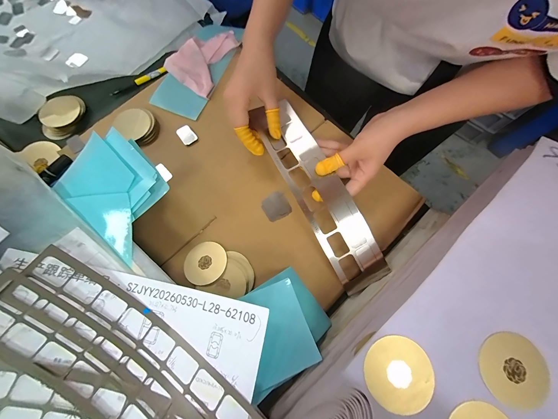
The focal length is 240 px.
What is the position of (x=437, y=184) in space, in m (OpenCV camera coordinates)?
(0.822, -0.132, 1.235)

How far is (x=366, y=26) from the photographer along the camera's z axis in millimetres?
369

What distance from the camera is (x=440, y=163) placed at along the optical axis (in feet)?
4.08

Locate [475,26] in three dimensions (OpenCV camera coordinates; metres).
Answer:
(0.188, -0.174, 0.227)

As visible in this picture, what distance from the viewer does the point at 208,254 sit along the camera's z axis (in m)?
0.34

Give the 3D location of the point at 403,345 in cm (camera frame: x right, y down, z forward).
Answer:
(11.3, 12.4, 21.7)

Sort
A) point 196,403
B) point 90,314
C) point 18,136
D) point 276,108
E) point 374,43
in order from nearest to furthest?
1. point 196,403
2. point 90,314
3. point 276,108
4. point 374,43
5. point 18,136

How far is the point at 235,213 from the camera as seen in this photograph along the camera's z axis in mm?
365

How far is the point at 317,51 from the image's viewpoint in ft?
1.81

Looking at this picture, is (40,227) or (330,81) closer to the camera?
(40,227)

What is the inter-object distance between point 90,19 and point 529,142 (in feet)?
5.79

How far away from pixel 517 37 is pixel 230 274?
390 millimetres

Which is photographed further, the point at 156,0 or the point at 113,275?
the point at 156,0

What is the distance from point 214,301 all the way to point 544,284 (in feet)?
1.52

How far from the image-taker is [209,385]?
0.23 m

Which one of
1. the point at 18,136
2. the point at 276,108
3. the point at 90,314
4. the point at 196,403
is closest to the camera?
the point at 196,403

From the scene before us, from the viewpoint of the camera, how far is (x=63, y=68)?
0.45m

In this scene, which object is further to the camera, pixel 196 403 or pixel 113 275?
pixel 113 275

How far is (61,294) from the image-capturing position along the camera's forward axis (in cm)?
26.0

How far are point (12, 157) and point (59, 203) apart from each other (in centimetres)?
7.2

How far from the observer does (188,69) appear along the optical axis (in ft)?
1.37

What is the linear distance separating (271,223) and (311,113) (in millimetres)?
207

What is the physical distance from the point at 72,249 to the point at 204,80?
327mm
